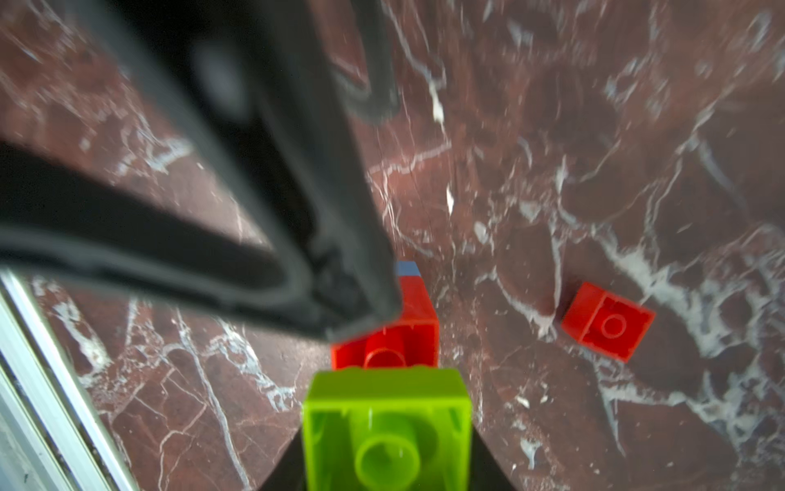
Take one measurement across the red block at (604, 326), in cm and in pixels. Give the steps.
True size ≈ 3.2 cm
Edge pixels: (593, 349), (619, 296)
Size in pixels = √((619 − 593)² + (349 − 296)²) = 59 px
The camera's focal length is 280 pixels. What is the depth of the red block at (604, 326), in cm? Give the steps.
Distance = focal length × true size / size in pixels = 280 × 3.2 / 59 = 15.2 cm
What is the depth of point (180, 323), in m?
0.20
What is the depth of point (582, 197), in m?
0.17
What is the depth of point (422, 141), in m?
0.17
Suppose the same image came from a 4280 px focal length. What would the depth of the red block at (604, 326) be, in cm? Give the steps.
Distance = focal length × true size / size in pixels = 4280 × 3.2 / 59 = 232.1 cm
